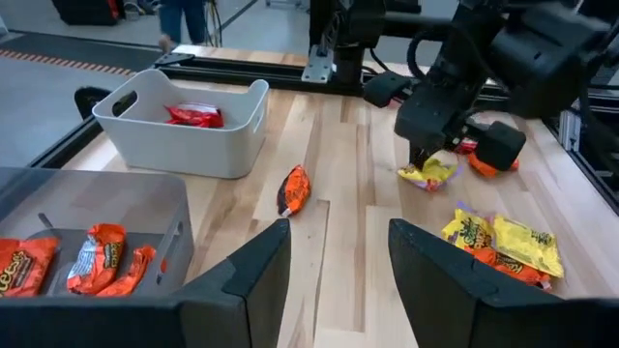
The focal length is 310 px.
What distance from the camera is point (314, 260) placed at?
1.060 feet

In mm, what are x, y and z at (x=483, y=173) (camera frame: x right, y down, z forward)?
(237, -5, 432)

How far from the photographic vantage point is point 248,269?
0.069 metres

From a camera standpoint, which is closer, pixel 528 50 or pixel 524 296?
pixel 524 296

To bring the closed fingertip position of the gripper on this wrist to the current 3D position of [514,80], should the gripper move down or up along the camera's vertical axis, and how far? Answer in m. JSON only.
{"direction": "up", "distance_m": 0.098}

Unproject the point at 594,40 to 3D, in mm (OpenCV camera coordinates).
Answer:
(198, -96, 218)

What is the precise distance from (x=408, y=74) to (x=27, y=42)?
3.822m

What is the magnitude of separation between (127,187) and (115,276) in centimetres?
8.5

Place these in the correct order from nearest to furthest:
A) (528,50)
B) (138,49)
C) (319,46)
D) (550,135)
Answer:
1. (528,50)
2. (550,135)
3. (319,46)
4. (138,49)

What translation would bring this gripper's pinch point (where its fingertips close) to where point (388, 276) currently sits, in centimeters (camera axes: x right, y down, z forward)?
(6.6, 8.1, 20.4)

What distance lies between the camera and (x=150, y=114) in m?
0.471

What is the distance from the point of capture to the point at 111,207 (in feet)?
1.039

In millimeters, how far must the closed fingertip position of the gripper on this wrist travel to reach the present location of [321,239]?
239

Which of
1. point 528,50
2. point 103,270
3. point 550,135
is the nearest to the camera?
point 528,50

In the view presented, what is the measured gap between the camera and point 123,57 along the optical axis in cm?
277.6

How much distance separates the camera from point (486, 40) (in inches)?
11.02

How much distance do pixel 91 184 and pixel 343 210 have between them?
263 millimetres

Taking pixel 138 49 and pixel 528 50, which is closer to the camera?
pixel 528 50

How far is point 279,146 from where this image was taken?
18.36 inches

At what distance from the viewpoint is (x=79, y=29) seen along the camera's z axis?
321.2cm

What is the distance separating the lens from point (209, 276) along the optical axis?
6.5 centimetres

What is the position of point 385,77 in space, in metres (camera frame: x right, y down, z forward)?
(0.092, -0.125, 0.392)

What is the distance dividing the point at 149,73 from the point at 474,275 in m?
0.505

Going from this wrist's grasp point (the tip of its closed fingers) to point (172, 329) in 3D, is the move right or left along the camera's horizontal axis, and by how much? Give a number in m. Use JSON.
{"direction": "left", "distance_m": 0.026}

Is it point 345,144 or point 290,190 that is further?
point 345,144

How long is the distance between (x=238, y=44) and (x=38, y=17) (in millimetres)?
2278

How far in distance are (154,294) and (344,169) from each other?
276 millimetres
